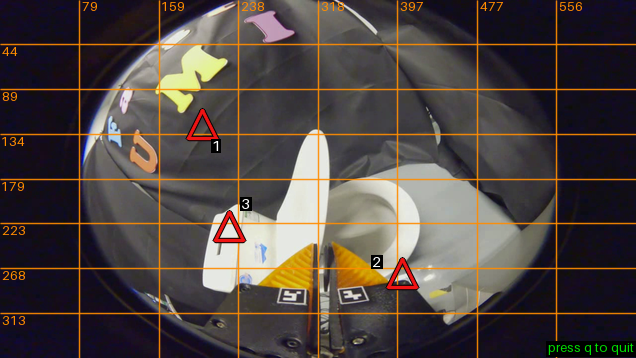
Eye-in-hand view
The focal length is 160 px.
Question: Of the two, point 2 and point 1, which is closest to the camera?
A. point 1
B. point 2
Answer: B

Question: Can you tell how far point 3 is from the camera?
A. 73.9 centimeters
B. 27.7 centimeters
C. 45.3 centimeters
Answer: C

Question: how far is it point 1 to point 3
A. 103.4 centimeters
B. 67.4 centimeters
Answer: B

